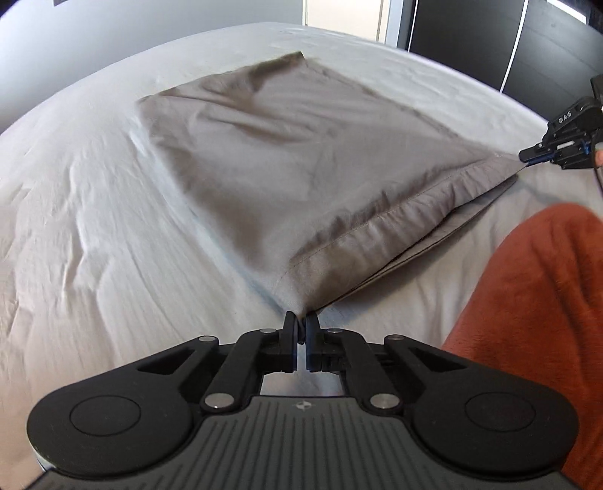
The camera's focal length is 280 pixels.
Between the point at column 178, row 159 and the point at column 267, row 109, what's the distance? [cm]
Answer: 15.1 cm
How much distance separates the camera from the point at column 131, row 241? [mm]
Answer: Roughly 253 mm from the viewpoint.
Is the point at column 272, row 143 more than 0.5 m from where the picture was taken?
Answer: No.
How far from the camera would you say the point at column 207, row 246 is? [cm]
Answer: Depth: 24.8 cm.
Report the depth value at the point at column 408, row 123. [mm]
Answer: Approximately 367 mm.
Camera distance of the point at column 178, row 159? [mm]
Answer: Approximately 313 mm.
